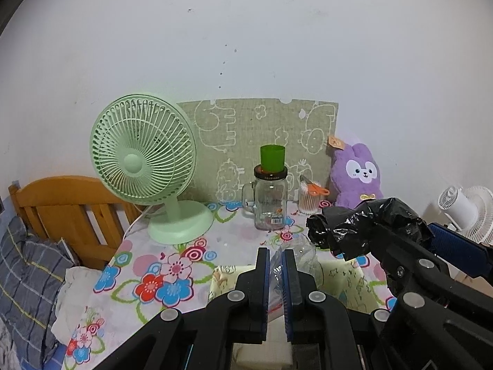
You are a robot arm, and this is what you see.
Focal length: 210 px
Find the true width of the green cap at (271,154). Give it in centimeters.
My estimate is 4.8 centimeters.

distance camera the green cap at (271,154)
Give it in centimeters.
Maybe 42.0 centimeters.

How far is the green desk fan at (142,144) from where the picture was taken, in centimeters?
Approximately 28.4 centimeters.

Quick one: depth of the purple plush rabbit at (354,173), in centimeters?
That's 49.4 centimeters.

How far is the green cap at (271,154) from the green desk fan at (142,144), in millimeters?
About 244 millimeters apart.

